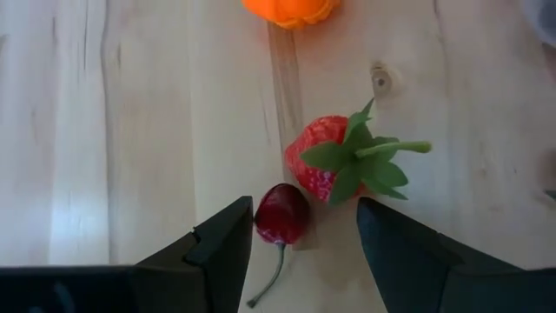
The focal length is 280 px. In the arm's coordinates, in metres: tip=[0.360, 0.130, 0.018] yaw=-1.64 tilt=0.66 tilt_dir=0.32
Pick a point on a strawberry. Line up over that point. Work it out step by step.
Strawberry: pixel (339, 163)
Where the gripper would land: (306, 208)
Error right in the image ≈ 0.015 m
Error up in the image ≈ 0.013 m
Image right, in the arm's axes = (cos(yaw), sin(yaw)) = (cos(-1.64), sin(-1.64)) = (-0.069, -0.998)
Image up, in the arm's axes = (-sin(yaw), cos(yaw)) = (0.998, -0.069)
Move = error right × image right + error up × image up = 0.015 × (-0.069, -0.998) + 0.013 × (0.998, -0.069) = (0.012, -0.016) m
Target = tip + move = (0.360, 0.130) + (0.012, -0.016) = (0.372, 0.114) m
Distance to move = √(0.012² + (-0.016)²) = 0.02000 m
Lined up before moving (within 0.02 m)? 0.02000 ≥ 0.02, so no
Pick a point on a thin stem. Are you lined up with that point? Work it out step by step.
Thin stem: pixel (255, 299)
Where the gripper would land: (306, 208)
Error right in the image ≈ -0.026 m
Error up in the image ≈ -0.037 m
Image right, in the arm's axes = (cos(yaw), sin(yaw)) = (cos(-1.64), sin(-1.64)) = (-0.069, -0.998)
Image up, in the arm's axes = (-sin(yaw), cos(yaw)) = (0.998, -0.069)
Move = error right × image right + error up × image up = -0.026 × (-0.069, -0.998) + (-0.037) × (0.998, -0.069) = (-0.035, 0.029) m
Target = tip + move = (0.360, 0.130) + (-0.035, 0.029) = (0.325, 0.159) m
Distance to move = √((-0.035)² + 0.029²) = 0.045 m
Lined up (within 0.02 m)? 0.045 ≥ 0.02, so no
